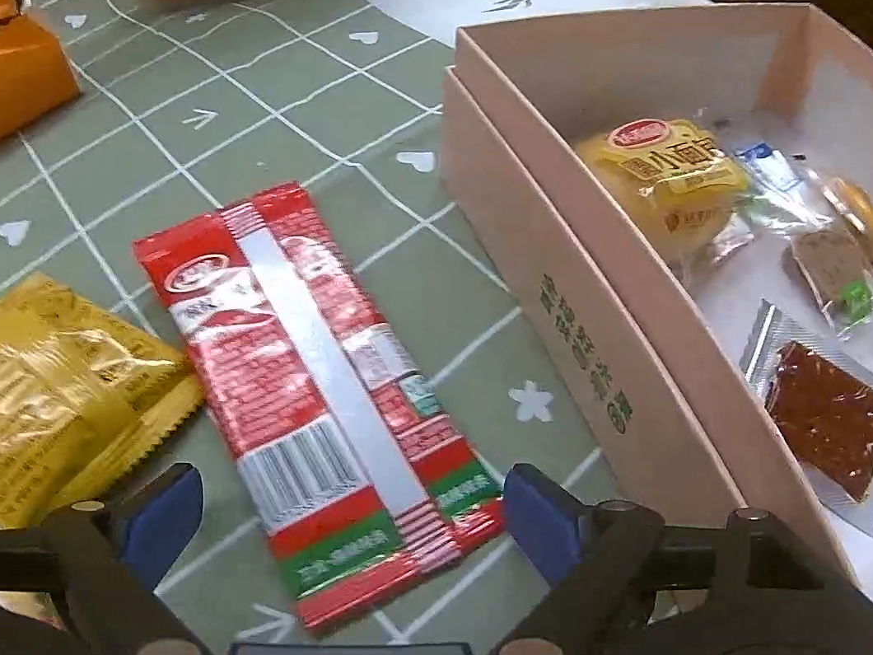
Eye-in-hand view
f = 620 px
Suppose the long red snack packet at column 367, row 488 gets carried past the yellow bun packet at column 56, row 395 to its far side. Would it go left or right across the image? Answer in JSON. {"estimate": "left"}
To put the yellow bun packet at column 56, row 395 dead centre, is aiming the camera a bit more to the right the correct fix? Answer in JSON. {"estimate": "no"}
